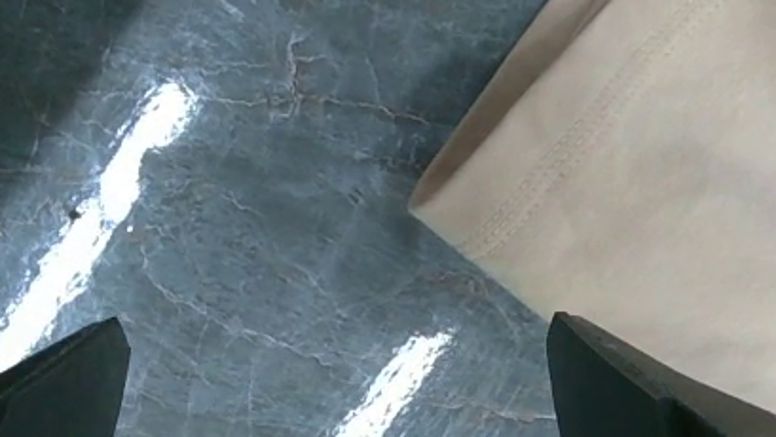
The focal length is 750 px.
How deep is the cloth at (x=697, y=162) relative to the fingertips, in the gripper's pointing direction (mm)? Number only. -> 72
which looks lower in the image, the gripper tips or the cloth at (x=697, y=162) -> the gripper tips
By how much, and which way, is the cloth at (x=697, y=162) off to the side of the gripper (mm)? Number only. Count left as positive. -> -103
